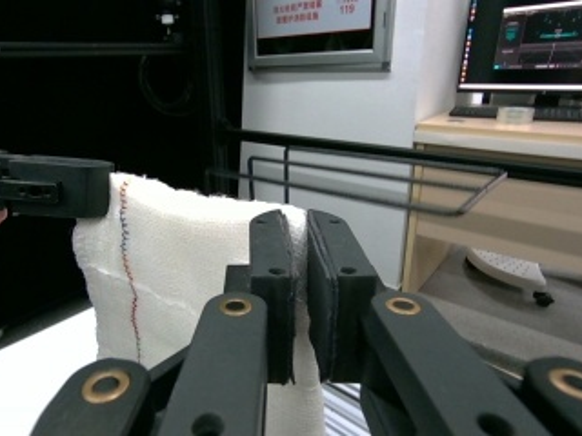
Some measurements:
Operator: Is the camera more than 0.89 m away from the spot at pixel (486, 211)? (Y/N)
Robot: Y.
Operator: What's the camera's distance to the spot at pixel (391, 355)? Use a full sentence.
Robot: From the viewpoint of this photo, the spot at pixel (391, 355) is 0.06 m away.
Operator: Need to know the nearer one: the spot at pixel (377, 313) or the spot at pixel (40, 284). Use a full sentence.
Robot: Looking at the spot at pixel (377, 313) and the spot at pixel (40, 284), the camera sits closer to the spot at pixel (377, 313).
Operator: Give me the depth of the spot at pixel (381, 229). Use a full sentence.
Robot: Looking through the camera, the spot at pixel (381, 229) is about 1.60 m away.
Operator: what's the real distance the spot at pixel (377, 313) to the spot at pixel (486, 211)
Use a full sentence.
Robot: A straight line from the spot at pixel (377, 313) to the spot at pixel (486, 211) would be 1.46 m long.
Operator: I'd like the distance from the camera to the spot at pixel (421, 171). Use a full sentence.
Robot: Seen from the camera, the spot at pixel (421, 171) lies at a depth of 1.45 m.
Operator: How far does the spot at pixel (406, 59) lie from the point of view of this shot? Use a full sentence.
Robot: In this image, the depth of the spot at pixel (406, 59) is roughly 1.34 m.
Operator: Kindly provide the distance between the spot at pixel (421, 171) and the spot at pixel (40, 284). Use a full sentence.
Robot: Taking depth into account, the spot at pixel (421, 171) and the spot at pixel (40, 284) are 1.53 m apart.
